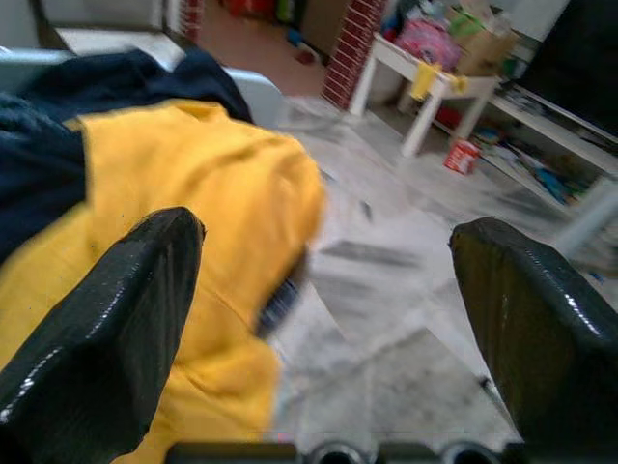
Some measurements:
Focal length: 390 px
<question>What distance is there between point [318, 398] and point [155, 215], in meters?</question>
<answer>0.906 m</answer>
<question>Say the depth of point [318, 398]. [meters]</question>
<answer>0.906 m</answer>
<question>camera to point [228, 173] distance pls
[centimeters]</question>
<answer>26.6 cm</answer>
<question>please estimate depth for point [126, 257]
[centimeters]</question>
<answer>7.1 cm</answer>
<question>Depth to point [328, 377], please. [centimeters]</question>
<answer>95.2 cm</answer>
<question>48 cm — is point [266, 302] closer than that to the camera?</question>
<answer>yes</answer>
